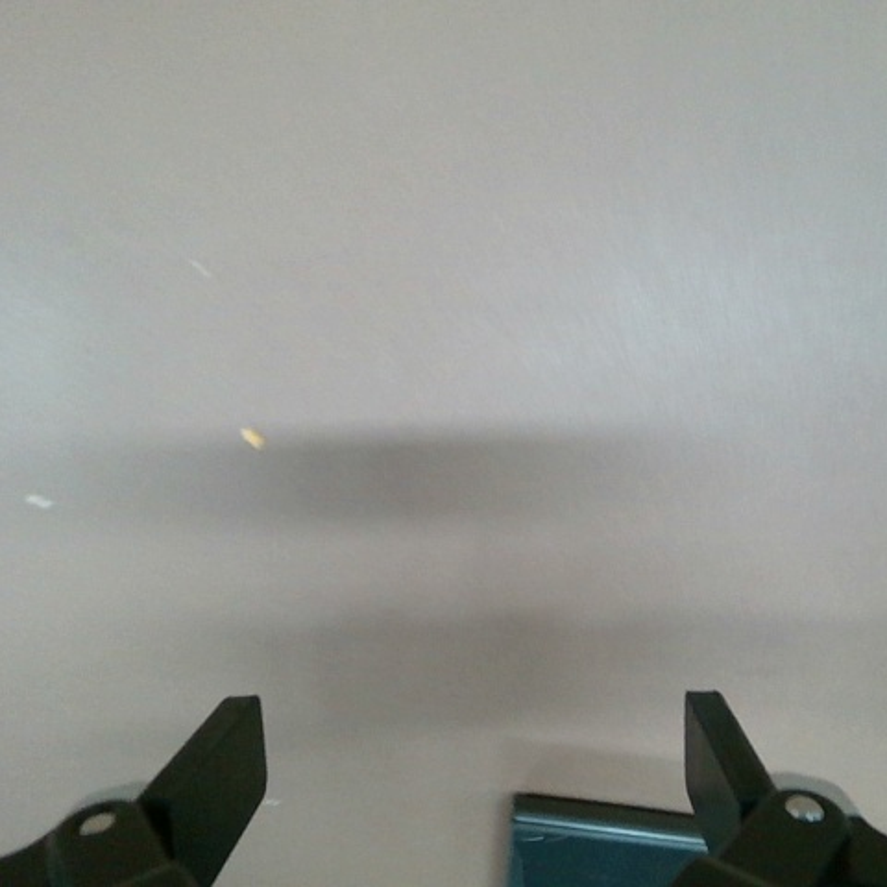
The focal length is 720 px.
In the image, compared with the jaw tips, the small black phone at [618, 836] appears lower.
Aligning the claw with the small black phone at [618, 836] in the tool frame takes 44 millimetres to the right and 83 millimetres down.
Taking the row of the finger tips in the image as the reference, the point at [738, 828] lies below it.
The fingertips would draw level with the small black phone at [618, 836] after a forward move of 71 millimetres.
